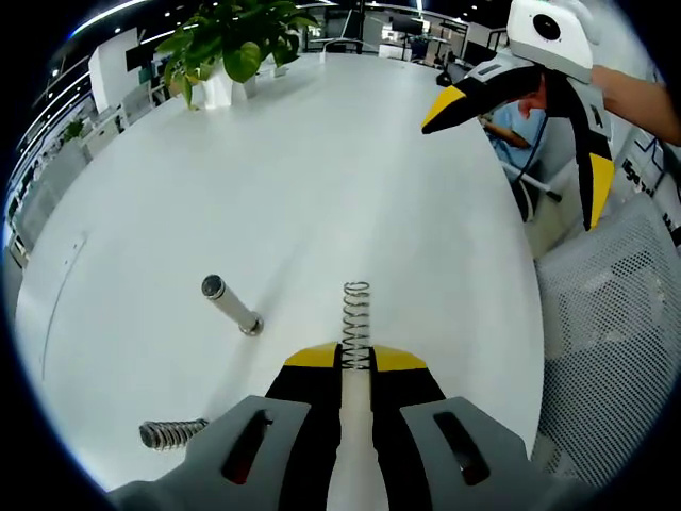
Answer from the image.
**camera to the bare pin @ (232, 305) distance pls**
0.10 meters

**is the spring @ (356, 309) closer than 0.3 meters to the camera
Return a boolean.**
true

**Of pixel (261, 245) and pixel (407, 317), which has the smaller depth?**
pixel (407, 317)

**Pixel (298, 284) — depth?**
0.15 meters

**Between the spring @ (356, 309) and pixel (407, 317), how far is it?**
0.03 meters

